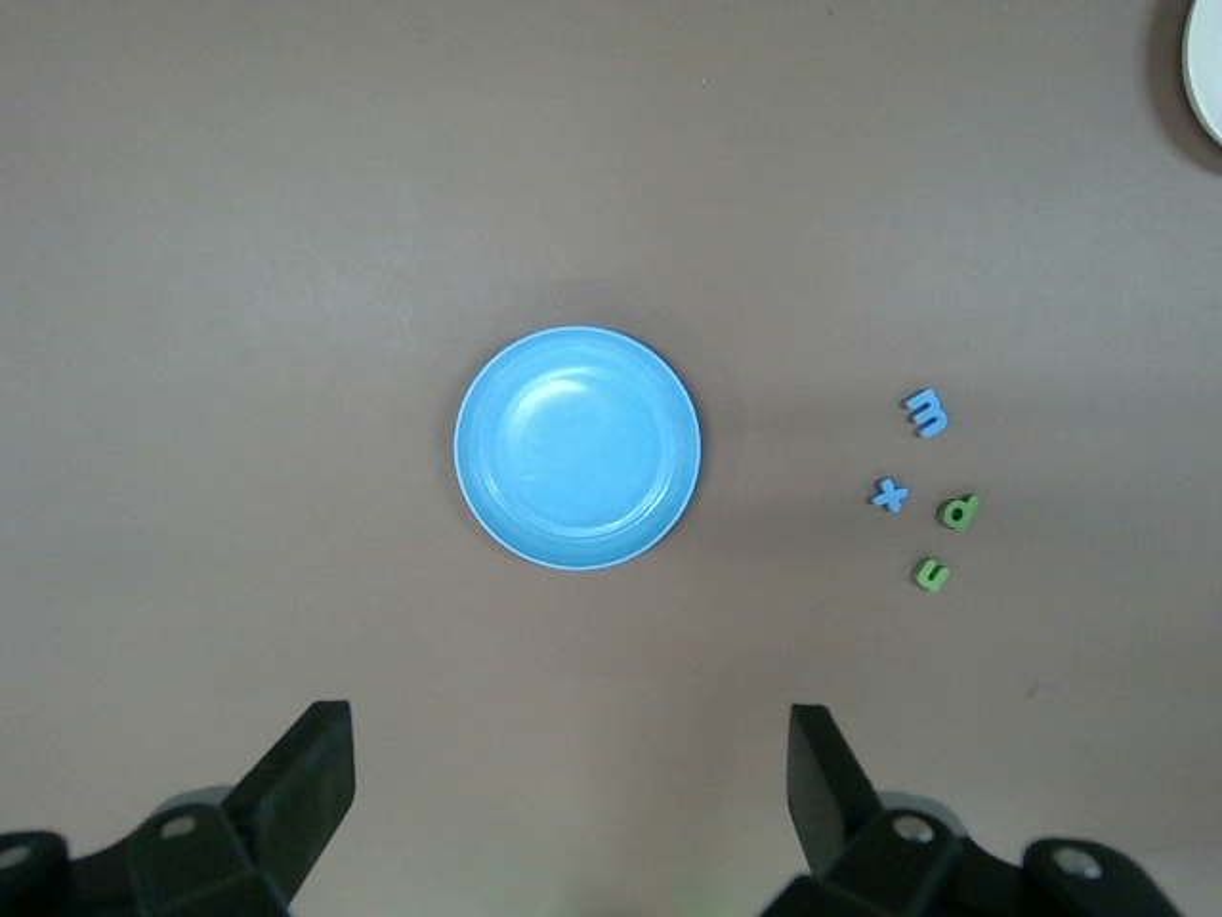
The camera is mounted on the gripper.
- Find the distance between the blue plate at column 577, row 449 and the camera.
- 24.4 in
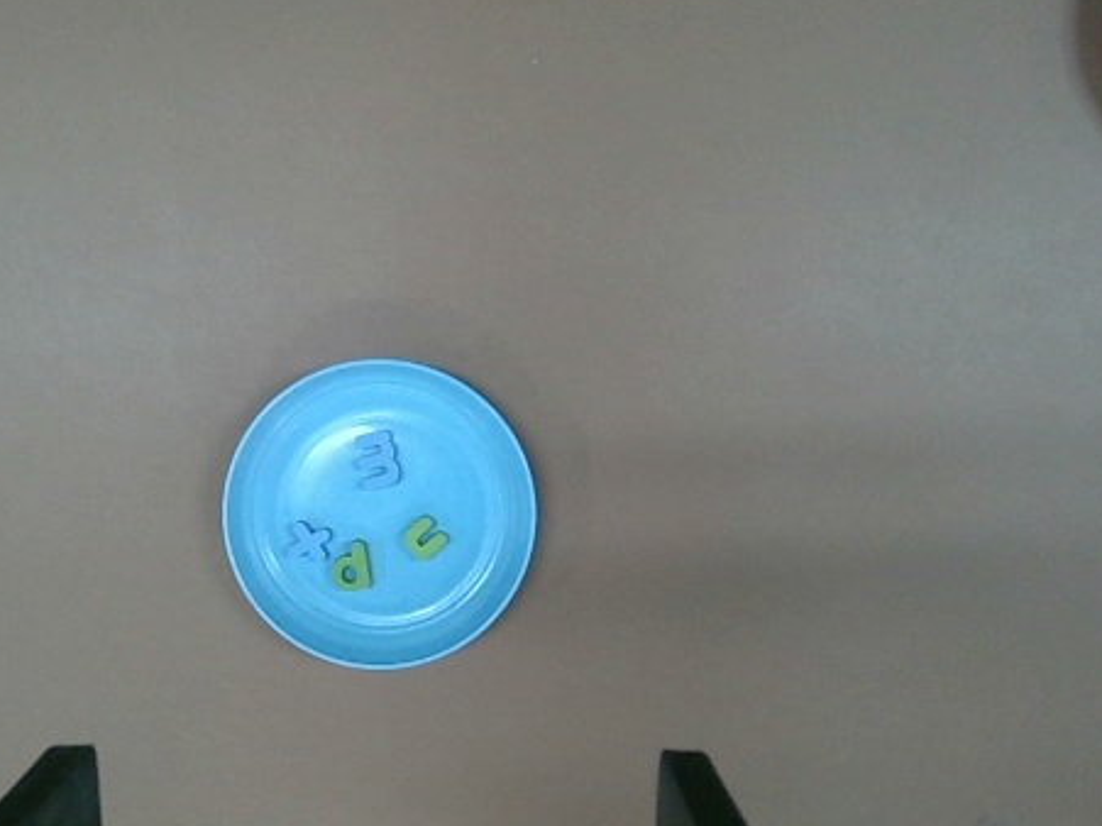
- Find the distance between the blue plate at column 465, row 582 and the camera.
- 24.6 in
